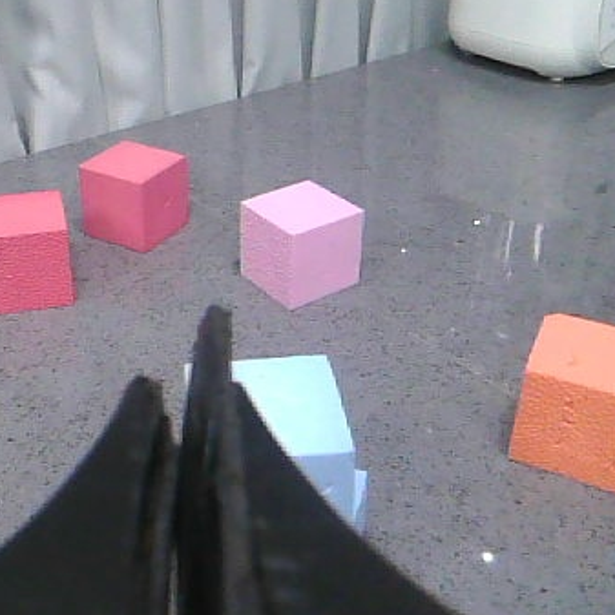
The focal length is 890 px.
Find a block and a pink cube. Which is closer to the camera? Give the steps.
Block: at (592, 373), depth ≈ 44.8 cm
Pink cube: at (300, 230), depth ≈ 58.5 cm
Depths: 44.8 < 58.5
Closer: block
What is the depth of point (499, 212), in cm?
73.3
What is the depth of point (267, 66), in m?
0.992
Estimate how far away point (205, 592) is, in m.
0.091
